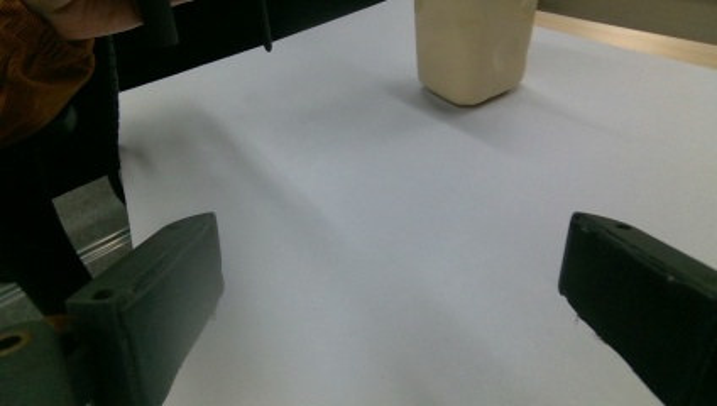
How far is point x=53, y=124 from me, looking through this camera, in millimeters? Roughly 350 millimeters.
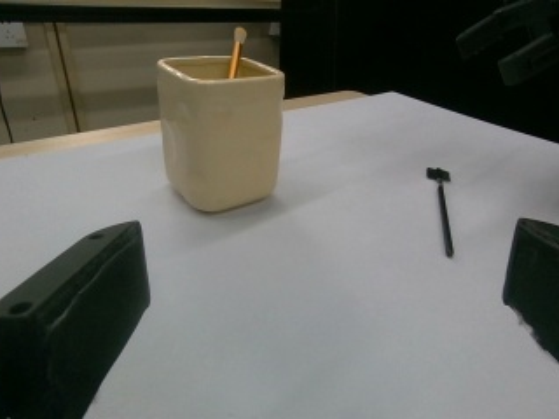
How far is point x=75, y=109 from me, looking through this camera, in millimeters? Roughly 1387 millimeters.
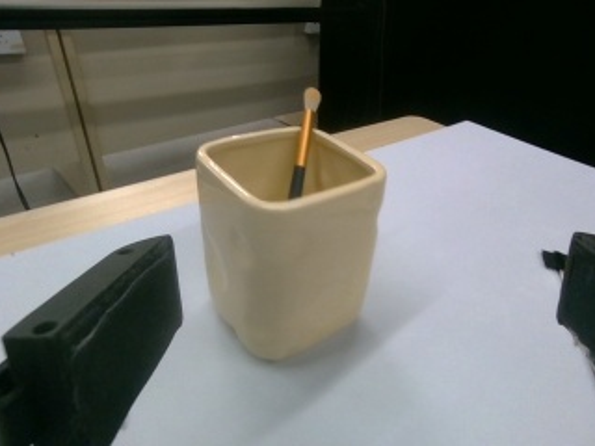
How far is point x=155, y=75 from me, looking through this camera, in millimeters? Roughly 1390 millimeters.
